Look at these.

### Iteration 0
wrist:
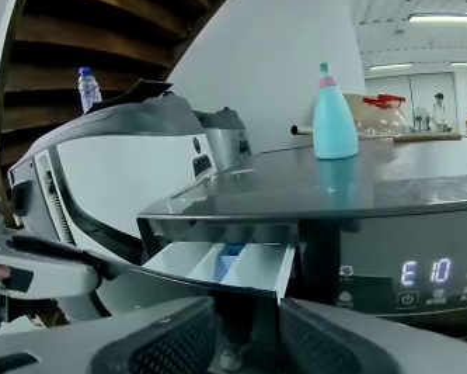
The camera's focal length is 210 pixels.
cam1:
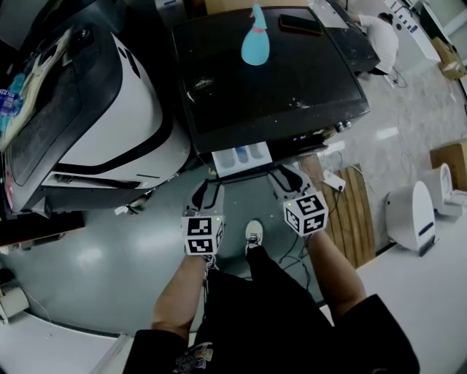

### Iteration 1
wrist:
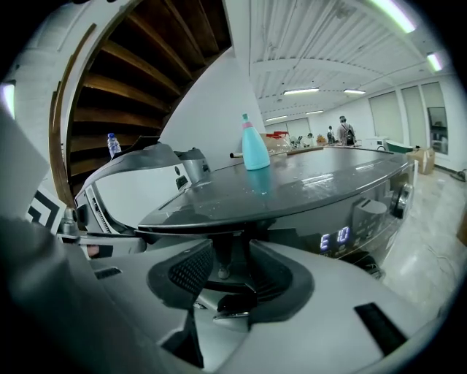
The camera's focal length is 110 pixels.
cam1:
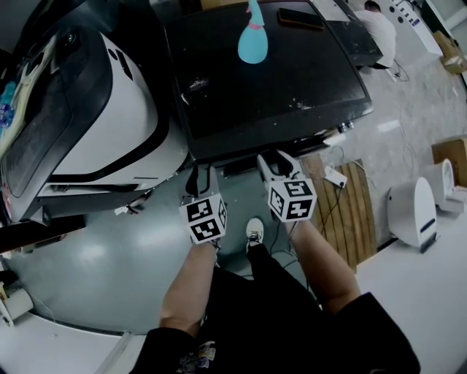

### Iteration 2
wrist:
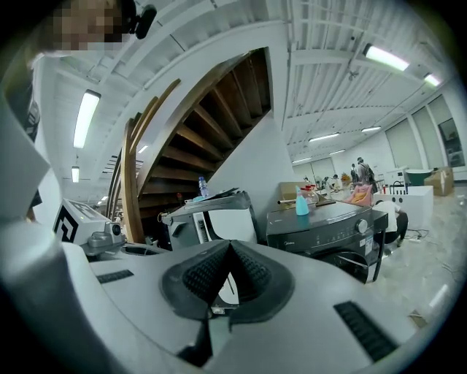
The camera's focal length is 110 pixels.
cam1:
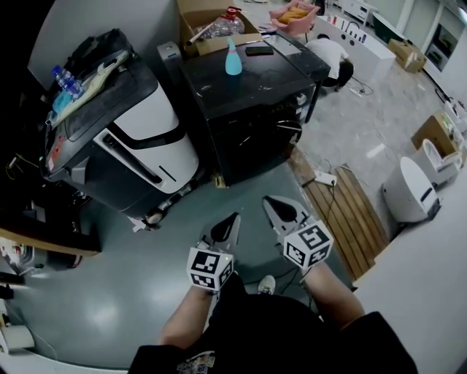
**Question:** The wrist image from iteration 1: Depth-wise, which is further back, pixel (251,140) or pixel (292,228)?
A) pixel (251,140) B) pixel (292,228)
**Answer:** A)

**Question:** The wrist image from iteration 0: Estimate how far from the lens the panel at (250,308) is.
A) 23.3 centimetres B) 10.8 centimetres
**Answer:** B)

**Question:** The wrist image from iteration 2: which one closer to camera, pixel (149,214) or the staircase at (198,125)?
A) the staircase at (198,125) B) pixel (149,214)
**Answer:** A)

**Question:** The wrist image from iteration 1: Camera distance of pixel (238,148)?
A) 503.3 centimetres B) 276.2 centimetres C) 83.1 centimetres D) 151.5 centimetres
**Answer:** D)

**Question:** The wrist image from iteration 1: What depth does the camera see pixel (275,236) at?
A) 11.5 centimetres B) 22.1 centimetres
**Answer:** A)

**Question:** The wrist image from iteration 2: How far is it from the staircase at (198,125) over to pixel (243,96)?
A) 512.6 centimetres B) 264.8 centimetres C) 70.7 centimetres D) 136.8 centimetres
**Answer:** C)

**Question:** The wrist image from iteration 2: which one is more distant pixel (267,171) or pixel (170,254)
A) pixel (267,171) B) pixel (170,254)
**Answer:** A)

